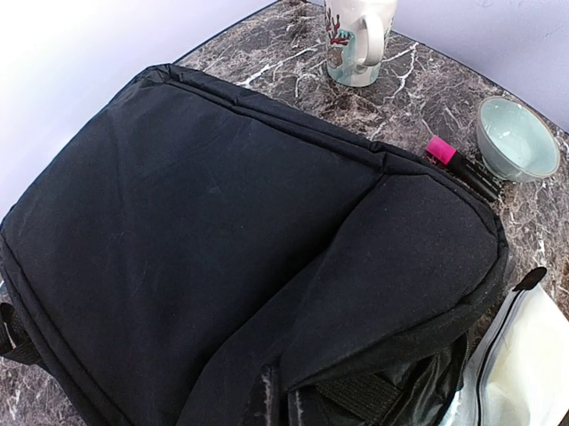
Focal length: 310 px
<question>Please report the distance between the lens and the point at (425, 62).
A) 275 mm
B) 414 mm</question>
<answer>B)</answer>
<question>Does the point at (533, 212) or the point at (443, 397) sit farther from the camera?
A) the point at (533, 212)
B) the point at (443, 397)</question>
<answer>A)</answer>
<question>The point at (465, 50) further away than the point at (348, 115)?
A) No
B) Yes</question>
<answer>B)</answer>
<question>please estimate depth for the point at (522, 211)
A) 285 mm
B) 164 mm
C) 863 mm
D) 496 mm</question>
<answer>A)</answer>
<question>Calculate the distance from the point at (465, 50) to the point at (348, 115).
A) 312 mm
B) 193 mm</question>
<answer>A)</answer>
